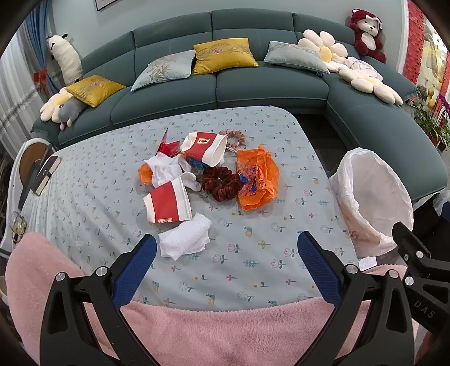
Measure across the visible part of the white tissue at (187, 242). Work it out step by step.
True size ≈ 5.6 cm
Edges: (178, 225), (194, 253)
Size in pixels = sqrt((194 - 178)^2 + (253 - 225)^2) = 32 px
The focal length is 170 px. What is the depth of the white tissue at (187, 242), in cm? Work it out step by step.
Depth = focal length * true size / size in pixels = 170 * 5.6 / 32 = 29.7 cm
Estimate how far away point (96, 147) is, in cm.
53.5
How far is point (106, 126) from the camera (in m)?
0.92
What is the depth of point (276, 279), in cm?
24.0
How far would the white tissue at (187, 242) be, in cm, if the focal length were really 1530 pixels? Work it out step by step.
Depth = focal length * true size / size in pixels = 1530 * 5.6 / 32 = 267.8 cm
